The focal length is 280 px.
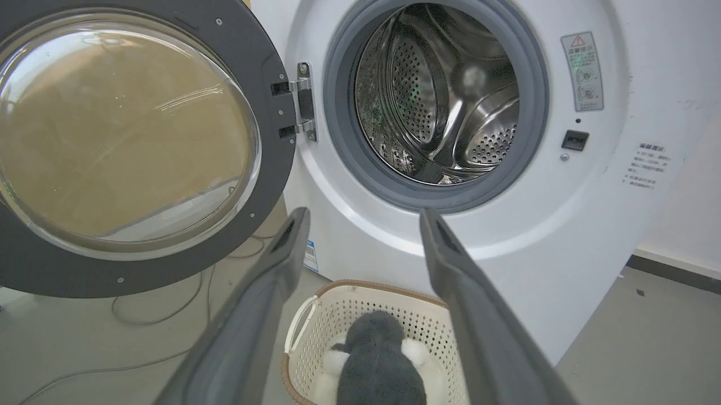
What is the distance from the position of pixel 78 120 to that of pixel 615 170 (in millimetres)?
586

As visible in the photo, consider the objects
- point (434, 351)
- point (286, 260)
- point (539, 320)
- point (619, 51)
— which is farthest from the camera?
point (434, 351)

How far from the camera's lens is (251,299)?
2.72 inches

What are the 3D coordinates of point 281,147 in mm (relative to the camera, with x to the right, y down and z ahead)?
(-137, -97, 489)

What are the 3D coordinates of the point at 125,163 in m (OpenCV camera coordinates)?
(-0.287, -0.047, 0.331)

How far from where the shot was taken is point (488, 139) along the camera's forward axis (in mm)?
726

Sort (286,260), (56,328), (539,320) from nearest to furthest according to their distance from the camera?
(286,260) → (539,320) → (56,328)

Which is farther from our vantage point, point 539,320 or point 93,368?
point 93,368

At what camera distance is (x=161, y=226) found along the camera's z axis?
38.1 cm

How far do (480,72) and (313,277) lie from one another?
2.248 feet

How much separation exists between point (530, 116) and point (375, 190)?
273mm

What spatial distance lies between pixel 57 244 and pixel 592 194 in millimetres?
633

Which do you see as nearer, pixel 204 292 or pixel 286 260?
pixel 286 260

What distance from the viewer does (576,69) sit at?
28.0cm

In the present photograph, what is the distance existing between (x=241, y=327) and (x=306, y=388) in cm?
53.1

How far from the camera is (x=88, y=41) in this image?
0.271 meters

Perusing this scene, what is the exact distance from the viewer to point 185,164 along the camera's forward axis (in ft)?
1.206

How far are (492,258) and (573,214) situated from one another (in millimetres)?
129

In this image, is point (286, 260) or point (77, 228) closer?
point (286, 260)

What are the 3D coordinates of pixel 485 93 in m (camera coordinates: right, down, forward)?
(0.315, -0.269, 0.679)

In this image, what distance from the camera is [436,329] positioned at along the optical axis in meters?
0.541

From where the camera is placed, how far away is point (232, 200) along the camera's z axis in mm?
399

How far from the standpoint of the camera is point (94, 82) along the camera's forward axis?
0.937 ft
